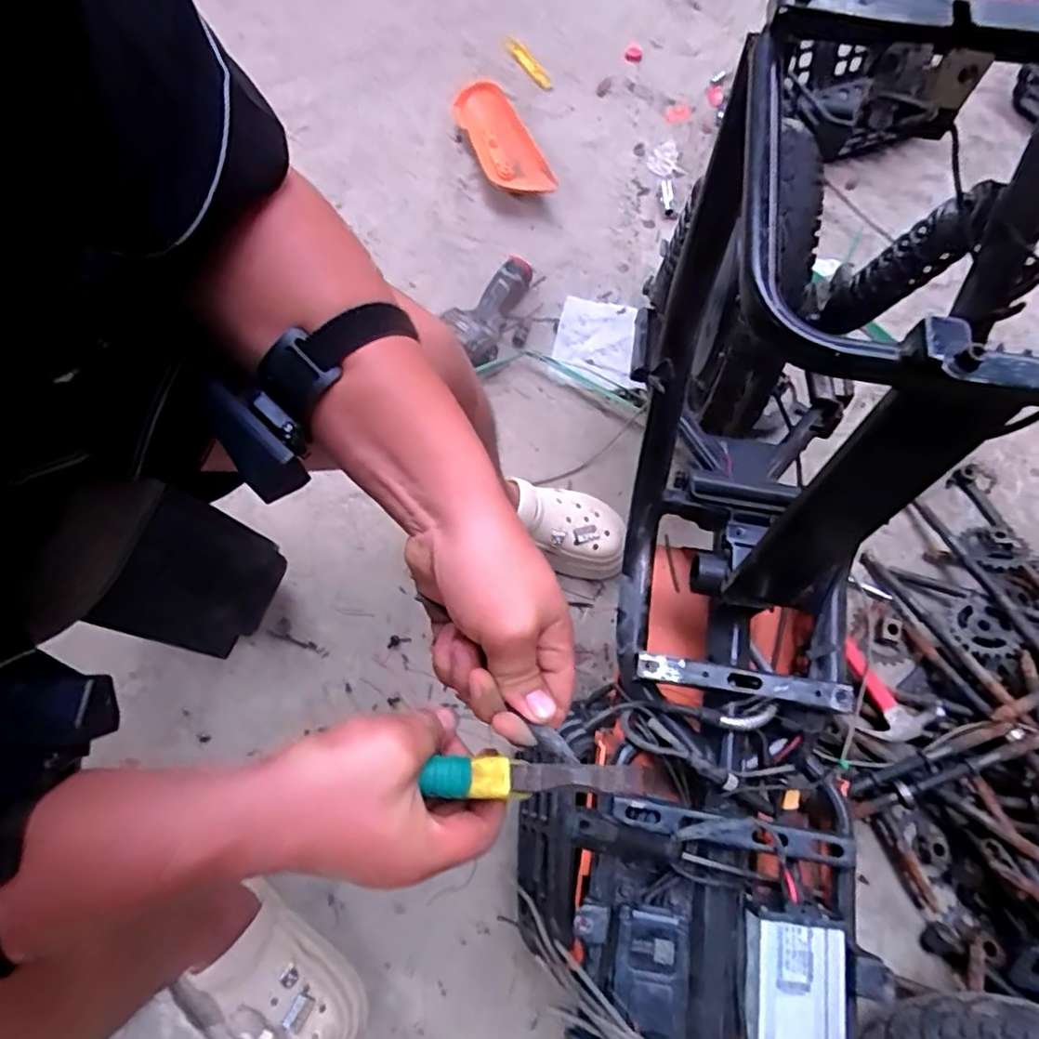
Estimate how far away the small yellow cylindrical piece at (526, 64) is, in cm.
120.9
